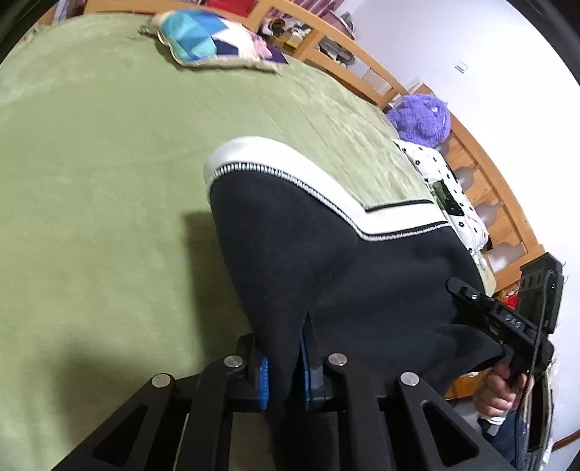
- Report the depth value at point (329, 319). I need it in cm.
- about 16.4 centimetres
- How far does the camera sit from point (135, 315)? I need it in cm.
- about 13.0 centimetres
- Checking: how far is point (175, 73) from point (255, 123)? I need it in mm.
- about 197 millimetres
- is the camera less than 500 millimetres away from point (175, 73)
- yes
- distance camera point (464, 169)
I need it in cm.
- about 106.5 centimetres
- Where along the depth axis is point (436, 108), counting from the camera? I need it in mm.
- about 1010 millimetres
